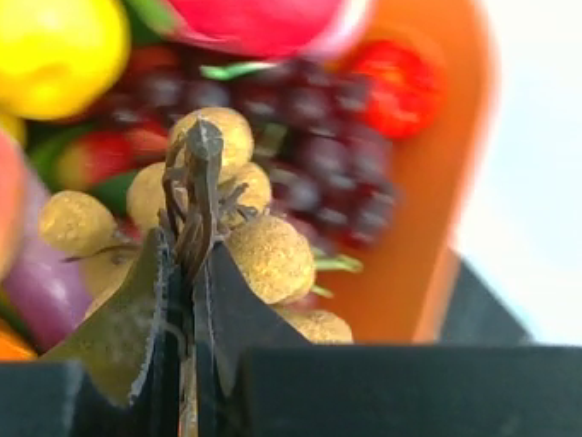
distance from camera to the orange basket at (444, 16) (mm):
420
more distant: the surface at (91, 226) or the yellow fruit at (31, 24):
yellow fruit at (31, 24)
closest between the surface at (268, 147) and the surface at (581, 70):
surface at (268, 147)
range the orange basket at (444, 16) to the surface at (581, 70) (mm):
109
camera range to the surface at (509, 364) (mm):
36
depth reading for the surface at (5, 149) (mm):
211
